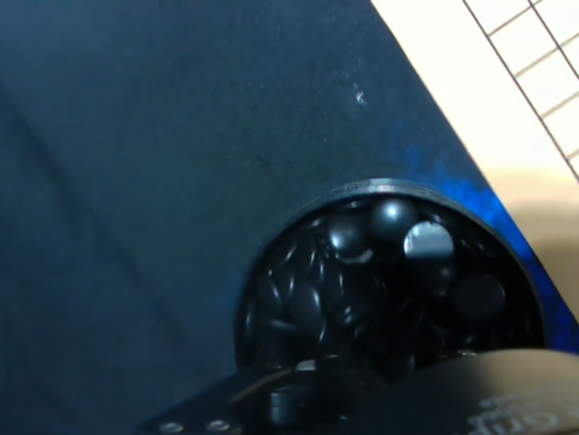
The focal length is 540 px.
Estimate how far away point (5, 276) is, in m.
0.31
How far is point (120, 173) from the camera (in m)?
0.29
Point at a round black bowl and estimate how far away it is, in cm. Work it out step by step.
Pixel: (390, 284)
Edges: (236, 311), (512, 251)
Span in the image = √((512 − 236)² + (311 − 251)²) = 282 px
Physical span ≈ 11.8 cm
Depth = focal length × physical span / span in the image = 540 × 11.8 / 282 = 22.6 cm
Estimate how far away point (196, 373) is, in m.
0.30
